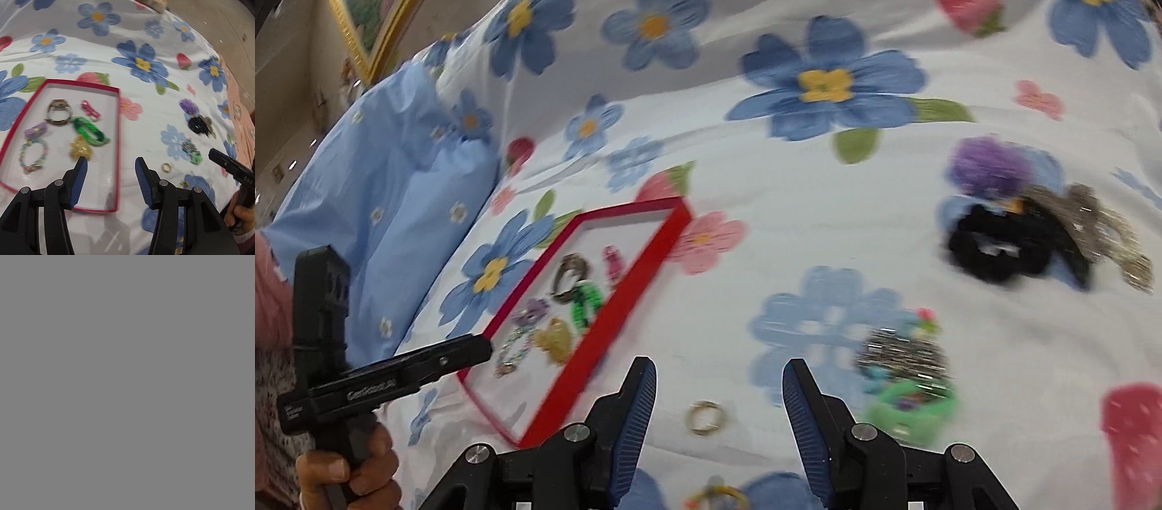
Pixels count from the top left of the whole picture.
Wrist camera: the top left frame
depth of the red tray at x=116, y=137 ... 9.4 in
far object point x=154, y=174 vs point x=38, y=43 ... point x=38, y=43
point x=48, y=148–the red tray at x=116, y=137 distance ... 5.3 in
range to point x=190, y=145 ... 12.6 in
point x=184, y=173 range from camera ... 10.0 in
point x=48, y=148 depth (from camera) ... 7.3 in
